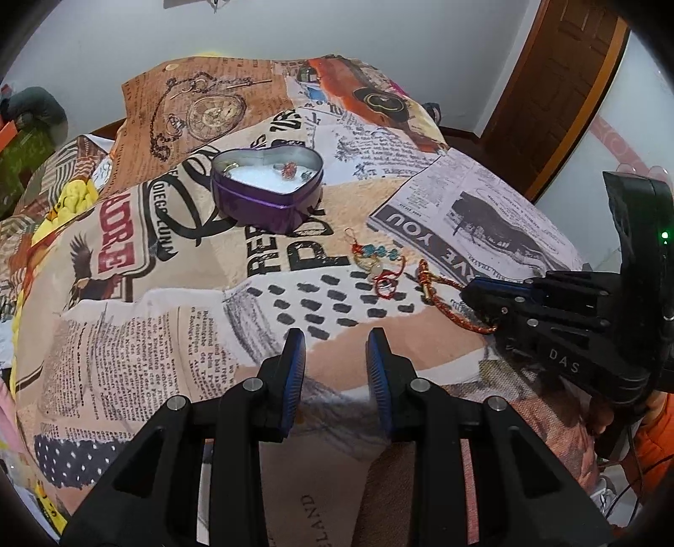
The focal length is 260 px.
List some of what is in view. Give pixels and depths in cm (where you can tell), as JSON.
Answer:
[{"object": "beaded charm", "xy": [377, 261], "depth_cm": 18.7}, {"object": "newsprint-collage blanket", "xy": [177, 294], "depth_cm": 14.8}, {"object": "wooden door", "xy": [560, 84]}, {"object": "cord bracelet", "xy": [442, 294]}, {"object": "purple heart tin", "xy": [265, 202], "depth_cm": 17.4}]

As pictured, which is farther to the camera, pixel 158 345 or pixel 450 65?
pixel 450 65

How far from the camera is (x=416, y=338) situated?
0.453ft

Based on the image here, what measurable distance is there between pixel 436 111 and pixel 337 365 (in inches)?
67.30

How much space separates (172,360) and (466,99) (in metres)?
2.24

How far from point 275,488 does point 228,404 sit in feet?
0.19

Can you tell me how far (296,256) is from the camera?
0.575ft

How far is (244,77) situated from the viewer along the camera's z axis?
17.14 inches

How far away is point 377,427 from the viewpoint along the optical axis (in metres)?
0.10

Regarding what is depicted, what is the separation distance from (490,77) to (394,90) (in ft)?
5.22

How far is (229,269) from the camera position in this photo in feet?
0.57

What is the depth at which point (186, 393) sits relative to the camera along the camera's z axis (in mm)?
110

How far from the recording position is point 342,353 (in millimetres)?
127

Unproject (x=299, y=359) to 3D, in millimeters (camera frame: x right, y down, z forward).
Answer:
(-16, 36, 101)

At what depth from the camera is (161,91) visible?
350 millimetres

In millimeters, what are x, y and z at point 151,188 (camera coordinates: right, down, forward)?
(-188, -84, 203)

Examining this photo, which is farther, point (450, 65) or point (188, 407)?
point (450, 65)

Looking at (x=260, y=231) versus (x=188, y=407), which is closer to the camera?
(x=188, y=407)
